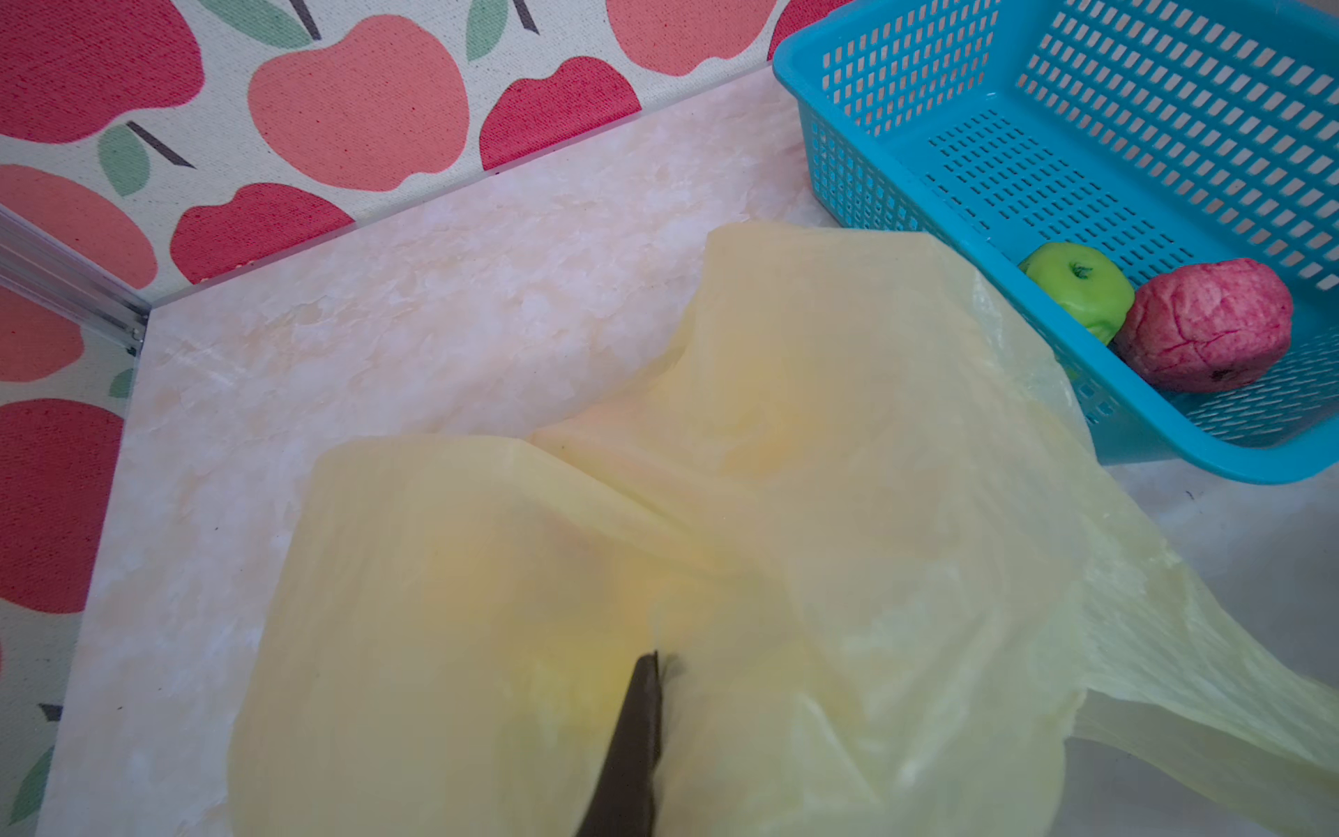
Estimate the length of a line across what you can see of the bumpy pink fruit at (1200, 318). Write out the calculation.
Physical size: about 6.5 cm
Edge pixels: (1193, 265), (1211, 392)
Size in the image = sqrt((1211 - 1193)^2 + (392 - 265)^2) = 128 px
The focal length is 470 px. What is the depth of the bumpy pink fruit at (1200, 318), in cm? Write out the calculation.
Depth = focal length * physical size / size in the image = 470 * 6.5 / 128 = 23.9 cm
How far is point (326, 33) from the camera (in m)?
0.392
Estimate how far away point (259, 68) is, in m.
0.396
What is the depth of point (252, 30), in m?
0.377
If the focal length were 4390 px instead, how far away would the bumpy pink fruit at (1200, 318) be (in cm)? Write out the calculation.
Depth = focal length * physical size / size in the image = 4390 * 6.5 / 128 = 222.9 cm
